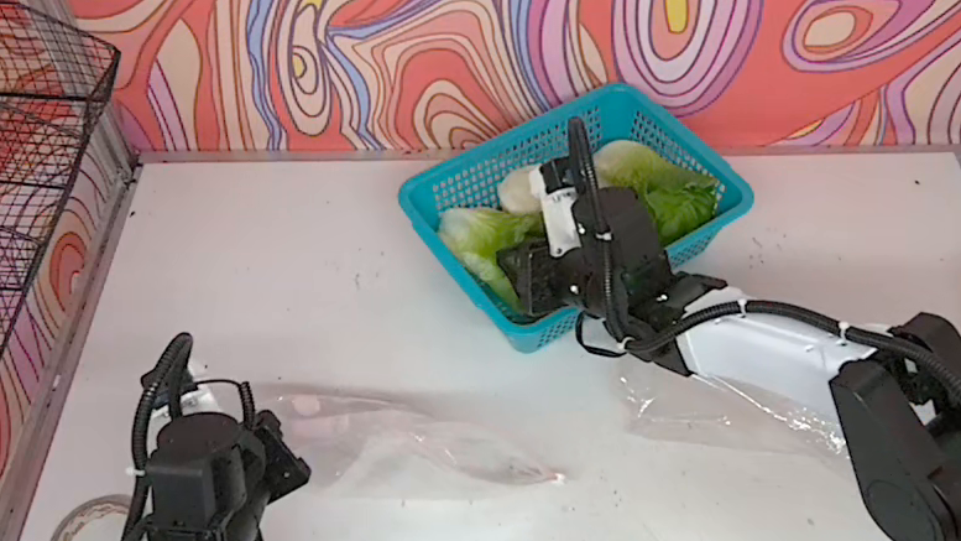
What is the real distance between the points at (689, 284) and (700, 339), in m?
0.089
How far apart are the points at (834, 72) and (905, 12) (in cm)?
10.7
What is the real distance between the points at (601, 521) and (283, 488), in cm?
32.7
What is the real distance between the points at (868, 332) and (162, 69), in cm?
93.1
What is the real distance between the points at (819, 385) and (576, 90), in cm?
68.0
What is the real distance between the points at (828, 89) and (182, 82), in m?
0.841
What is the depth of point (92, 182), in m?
1.199
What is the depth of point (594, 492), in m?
0.924
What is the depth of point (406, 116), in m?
1.218
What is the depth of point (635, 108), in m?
1.158
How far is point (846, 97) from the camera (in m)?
1.198
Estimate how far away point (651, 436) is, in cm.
95.2
